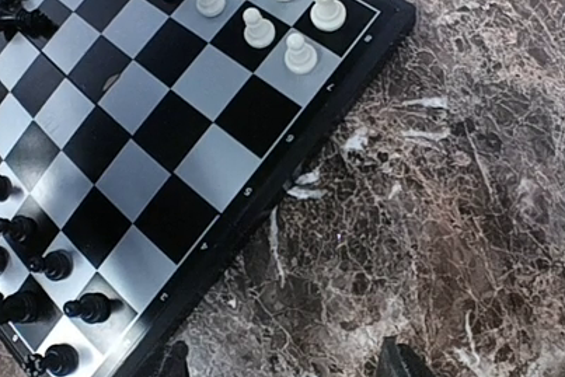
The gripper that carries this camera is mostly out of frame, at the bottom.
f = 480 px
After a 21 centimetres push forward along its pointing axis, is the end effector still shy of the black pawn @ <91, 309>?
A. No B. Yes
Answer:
A.
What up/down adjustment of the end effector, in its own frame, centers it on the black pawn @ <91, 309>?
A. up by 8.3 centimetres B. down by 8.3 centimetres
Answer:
B.
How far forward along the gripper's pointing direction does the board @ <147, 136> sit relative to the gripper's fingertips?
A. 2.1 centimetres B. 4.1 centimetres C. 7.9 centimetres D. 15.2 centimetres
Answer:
D.
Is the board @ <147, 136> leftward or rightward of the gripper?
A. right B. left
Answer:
B.
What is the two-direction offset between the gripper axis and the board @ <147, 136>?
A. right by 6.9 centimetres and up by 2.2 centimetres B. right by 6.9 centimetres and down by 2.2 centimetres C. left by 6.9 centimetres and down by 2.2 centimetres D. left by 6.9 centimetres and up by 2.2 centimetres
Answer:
C.
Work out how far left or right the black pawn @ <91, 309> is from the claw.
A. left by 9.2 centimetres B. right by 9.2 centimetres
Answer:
A.
